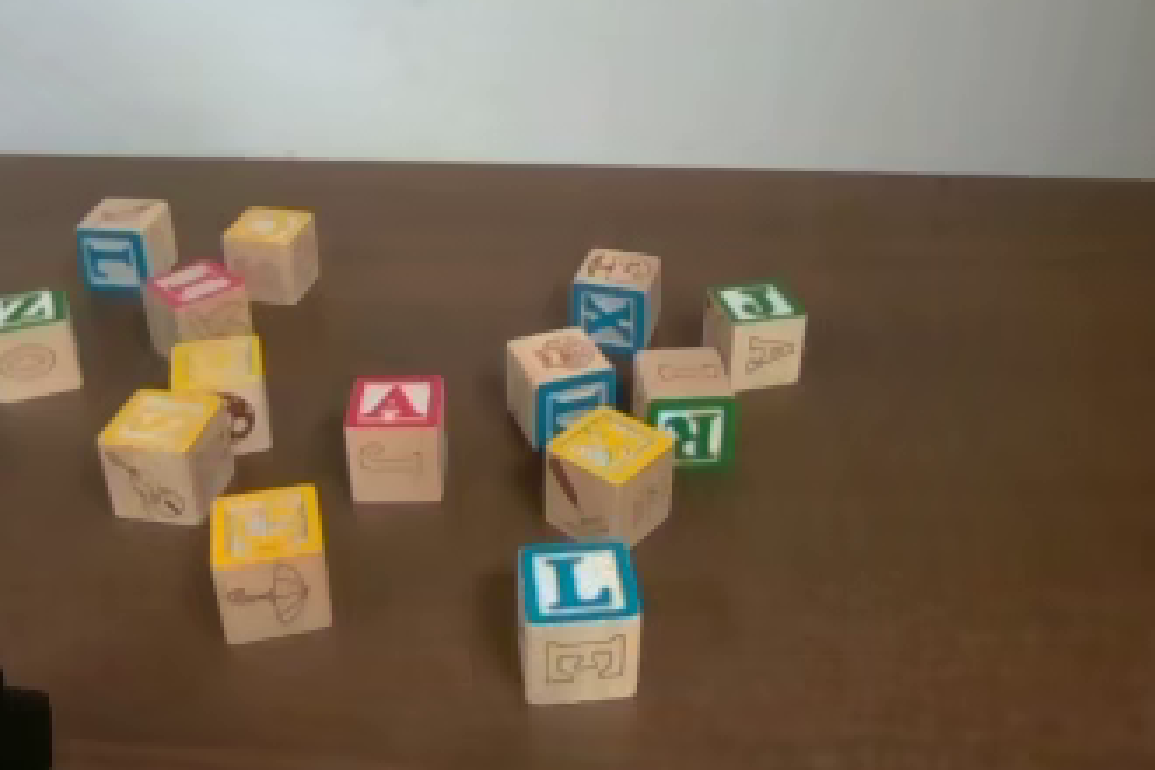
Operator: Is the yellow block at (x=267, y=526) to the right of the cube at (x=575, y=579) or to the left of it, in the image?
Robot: Left
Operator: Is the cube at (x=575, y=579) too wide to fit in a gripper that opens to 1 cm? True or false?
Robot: True
